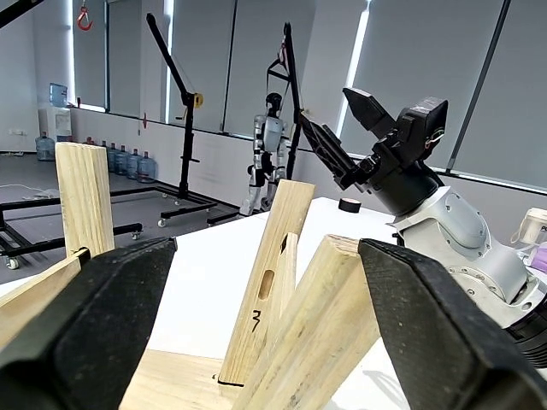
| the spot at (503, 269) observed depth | 221 mm |
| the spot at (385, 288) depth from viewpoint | 78 mm |
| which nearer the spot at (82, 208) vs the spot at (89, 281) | the spot at (89, 281) |
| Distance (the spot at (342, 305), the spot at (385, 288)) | 27 mm |
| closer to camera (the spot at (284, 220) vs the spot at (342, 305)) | the spot at (342, 305) |
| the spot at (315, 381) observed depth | 115 mm |
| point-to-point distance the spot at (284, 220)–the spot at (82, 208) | 137 mm |
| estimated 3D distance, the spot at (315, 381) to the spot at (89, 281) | 99 mm |
